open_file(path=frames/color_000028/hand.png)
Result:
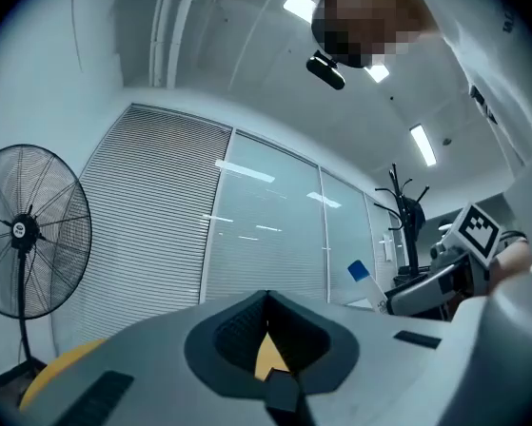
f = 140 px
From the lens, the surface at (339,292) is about 4.0 feet away.
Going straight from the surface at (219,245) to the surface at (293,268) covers 2.0 feet.
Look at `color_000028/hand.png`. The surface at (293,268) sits 3.6 feet from the camera.
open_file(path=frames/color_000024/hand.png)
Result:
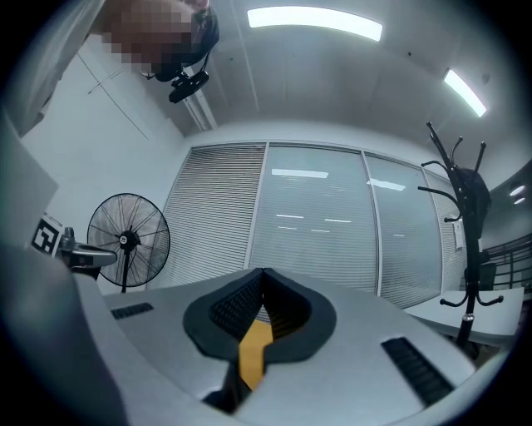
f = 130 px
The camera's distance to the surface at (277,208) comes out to 3.4 feet.
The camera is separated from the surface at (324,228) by 3.1 feet.
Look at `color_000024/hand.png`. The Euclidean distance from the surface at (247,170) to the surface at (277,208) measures 1.7 feet.
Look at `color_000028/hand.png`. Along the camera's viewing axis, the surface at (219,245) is 3.0 feet out.
